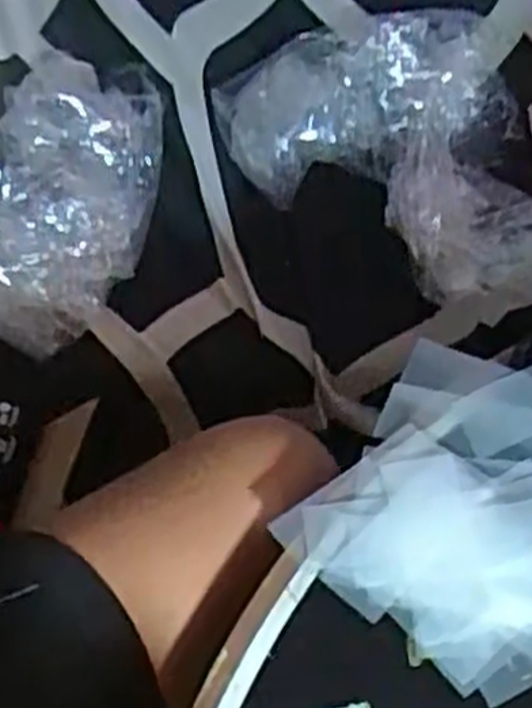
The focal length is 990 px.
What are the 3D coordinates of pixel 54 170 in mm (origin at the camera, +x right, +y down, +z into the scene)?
(-197, -171, 975)

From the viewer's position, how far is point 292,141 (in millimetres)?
1011

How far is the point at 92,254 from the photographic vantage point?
38.34 inches

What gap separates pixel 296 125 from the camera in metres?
1.003

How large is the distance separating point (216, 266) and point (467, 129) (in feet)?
0.963

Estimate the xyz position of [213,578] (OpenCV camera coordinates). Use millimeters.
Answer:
(-28, 118, 513)

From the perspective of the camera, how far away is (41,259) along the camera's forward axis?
3.143 feet

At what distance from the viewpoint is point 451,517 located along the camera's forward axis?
514 mm

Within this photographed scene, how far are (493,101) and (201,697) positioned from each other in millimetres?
761

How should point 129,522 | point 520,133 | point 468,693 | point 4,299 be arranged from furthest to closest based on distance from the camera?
point 520,133
point 4,299
point 129,522
point 468,693

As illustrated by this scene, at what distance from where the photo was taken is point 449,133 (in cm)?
103.5

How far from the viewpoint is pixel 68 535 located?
53.5 cm

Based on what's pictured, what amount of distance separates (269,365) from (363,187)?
0.692ft

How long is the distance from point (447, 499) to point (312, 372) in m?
0.449

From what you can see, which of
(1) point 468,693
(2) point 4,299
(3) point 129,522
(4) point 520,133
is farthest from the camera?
(4) point 520,133

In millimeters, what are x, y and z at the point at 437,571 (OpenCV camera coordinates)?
(88, 111, 495)

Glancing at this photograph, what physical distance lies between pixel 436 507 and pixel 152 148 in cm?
61.9

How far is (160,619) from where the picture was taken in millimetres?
498

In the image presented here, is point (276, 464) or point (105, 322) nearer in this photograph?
point (276, 464)

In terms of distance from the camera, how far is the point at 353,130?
103.4 centimetres

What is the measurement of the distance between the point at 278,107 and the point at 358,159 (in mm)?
103

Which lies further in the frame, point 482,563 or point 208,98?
point 208,98

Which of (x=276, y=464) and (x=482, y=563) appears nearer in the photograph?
(x=482, y=563)
